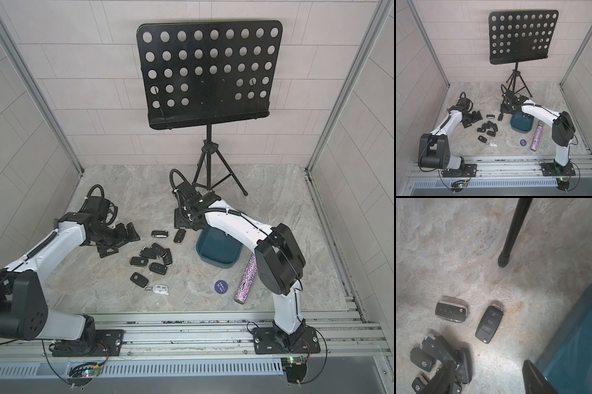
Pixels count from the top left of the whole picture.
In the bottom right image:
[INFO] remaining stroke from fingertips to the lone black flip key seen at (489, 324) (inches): 3.9
